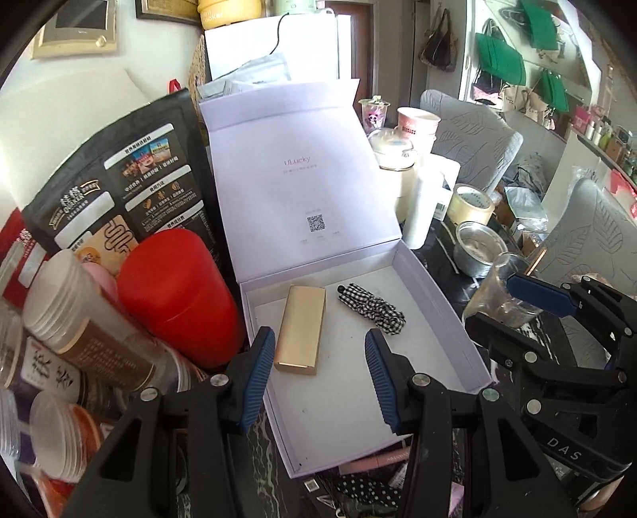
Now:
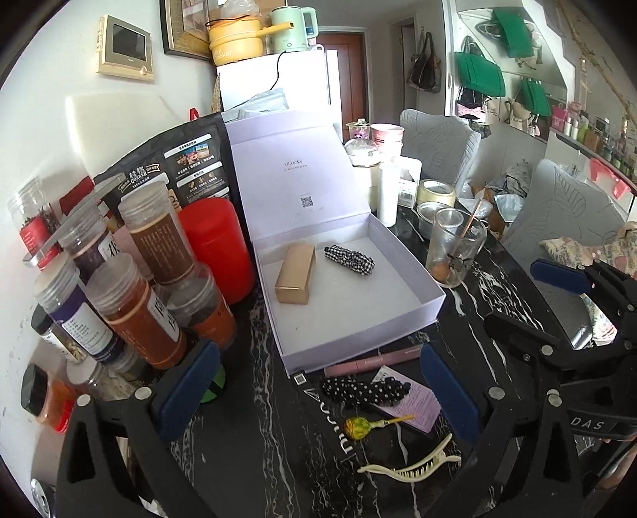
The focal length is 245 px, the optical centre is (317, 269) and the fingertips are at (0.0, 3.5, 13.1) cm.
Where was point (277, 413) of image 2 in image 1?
[285, 508]
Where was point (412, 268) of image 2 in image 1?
[451, 327]
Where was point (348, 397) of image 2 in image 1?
[367, 502]
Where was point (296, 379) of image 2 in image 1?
[306, 485]
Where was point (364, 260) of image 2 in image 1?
[393, 316]
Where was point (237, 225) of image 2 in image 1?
[213, 275]
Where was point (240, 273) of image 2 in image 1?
[223, 333]
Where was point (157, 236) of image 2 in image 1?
[86, 356]
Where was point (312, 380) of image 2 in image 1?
[324, 480]
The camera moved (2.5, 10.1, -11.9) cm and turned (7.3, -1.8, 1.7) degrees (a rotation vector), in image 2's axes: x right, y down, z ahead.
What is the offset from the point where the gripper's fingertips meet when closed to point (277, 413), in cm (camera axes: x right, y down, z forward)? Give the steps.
In image 1: (285, 508)
Lens distortion: too large to triangulate
Depth: about 25.1 cm
Right of the camera: about -4.7 cm
Down from the camera: about 17.0 cm
From the fingertips = (right, down, depth) - fingertips = (-4.7, 17.0, 25.1) - (0.0, 3.5, 13.1) = (-4.7, 13.5, 12.0) cm
Between the fingers? no
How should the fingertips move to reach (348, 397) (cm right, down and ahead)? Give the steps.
In image 1: (367, 502)
Lens distortion: too large to triangulate
Depth: about 23.9 cm
Right of the camera: about 3.5 cm
Down from the camera: about 13.9 cm
From the fingertips = (right, down, depth) - fingertips = (3.5, 13.9, 23.9) - (0.0, 3.5, 13.1) = (3.5, 10.4, 10.8) cm
Between the fingers? no
